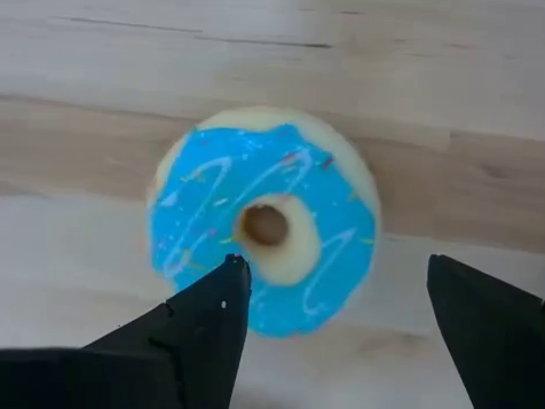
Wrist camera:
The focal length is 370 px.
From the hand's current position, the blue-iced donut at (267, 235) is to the left.
